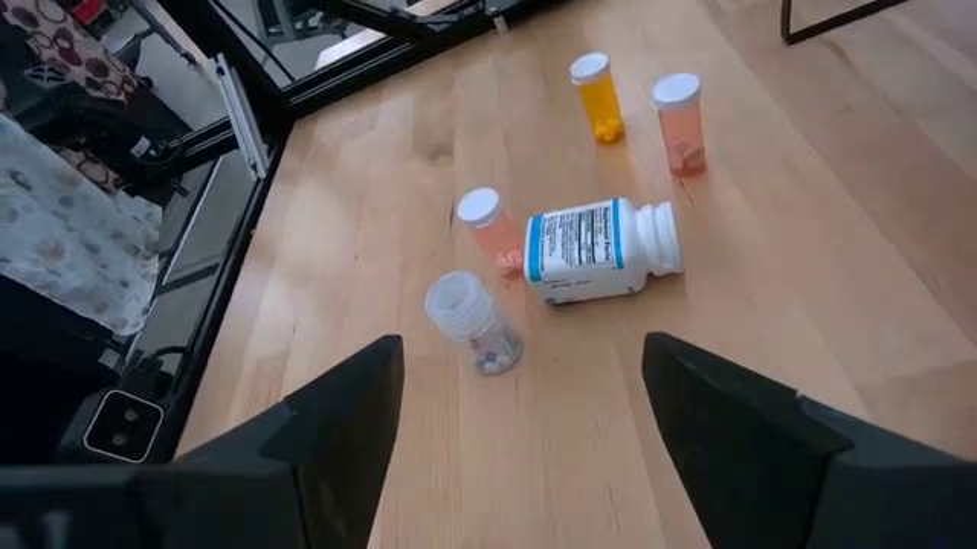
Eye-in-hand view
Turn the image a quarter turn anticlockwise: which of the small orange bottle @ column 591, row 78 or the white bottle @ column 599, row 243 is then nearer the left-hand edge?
The small orange bottle
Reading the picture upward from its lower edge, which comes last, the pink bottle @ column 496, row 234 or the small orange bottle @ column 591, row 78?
The small orange bottle
